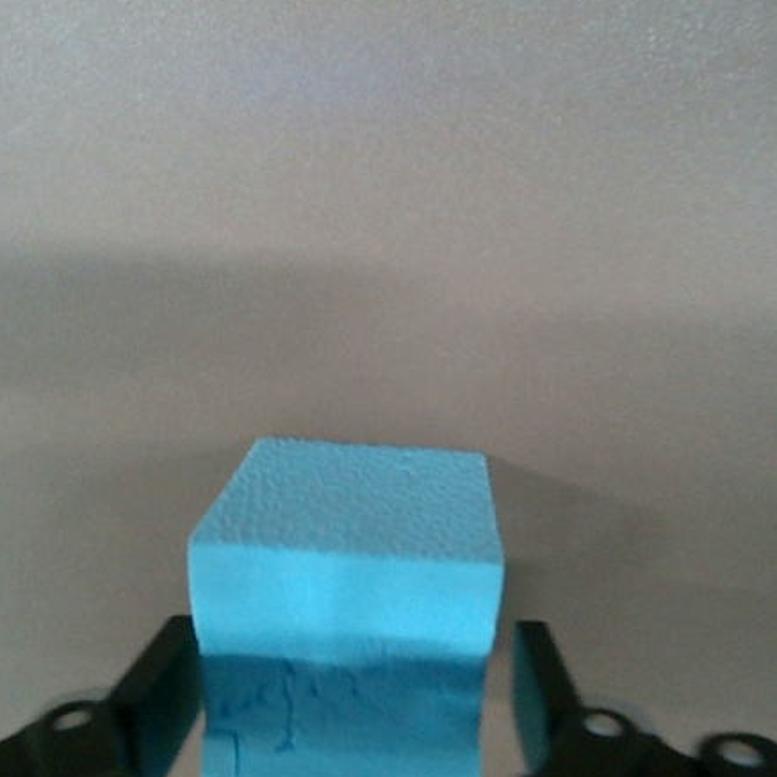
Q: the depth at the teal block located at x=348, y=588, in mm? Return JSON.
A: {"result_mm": 123}
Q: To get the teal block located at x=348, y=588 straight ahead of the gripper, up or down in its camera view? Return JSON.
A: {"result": "up"}
